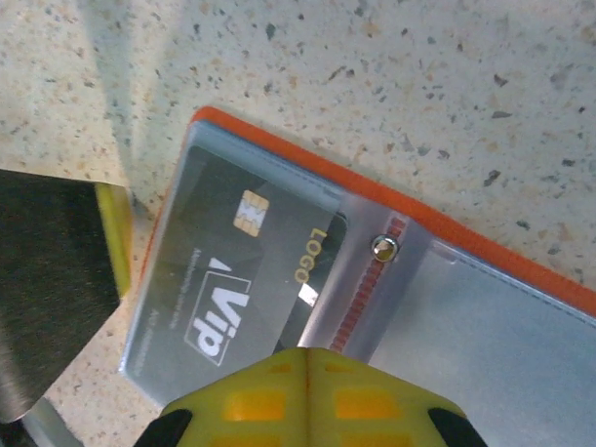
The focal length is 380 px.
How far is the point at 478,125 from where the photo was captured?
0.089m

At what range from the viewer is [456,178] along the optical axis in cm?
9.2

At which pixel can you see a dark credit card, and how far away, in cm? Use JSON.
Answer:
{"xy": [222, 281], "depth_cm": 12.5}

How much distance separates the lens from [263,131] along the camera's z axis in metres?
0.114

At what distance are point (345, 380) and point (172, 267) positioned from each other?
0.083m

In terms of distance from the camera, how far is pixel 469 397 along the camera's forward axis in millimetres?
95

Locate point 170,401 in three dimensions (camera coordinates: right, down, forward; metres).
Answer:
(-0.048, 0.067, 0.143)

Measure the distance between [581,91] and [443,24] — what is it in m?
0.034

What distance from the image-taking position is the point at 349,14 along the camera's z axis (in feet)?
0.327

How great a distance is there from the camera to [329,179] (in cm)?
10.6

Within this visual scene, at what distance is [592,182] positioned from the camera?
80 mm

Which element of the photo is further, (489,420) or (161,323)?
(161,323)

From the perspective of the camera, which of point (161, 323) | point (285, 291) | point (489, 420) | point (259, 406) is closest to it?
point (259, 406)

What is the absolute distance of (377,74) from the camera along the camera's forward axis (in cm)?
9.8

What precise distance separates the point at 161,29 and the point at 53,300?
0.093 m

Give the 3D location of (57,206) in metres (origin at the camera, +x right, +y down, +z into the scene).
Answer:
(-0.057, -0.004, 0.090)

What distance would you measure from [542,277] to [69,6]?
0.607 feet

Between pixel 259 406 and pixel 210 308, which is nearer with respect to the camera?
pixel 259 406
